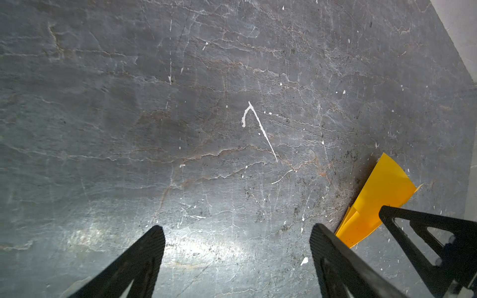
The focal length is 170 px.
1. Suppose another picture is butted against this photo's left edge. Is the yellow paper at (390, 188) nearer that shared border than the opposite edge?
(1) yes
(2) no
(2)
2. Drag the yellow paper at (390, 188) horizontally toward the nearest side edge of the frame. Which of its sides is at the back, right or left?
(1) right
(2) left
(2)
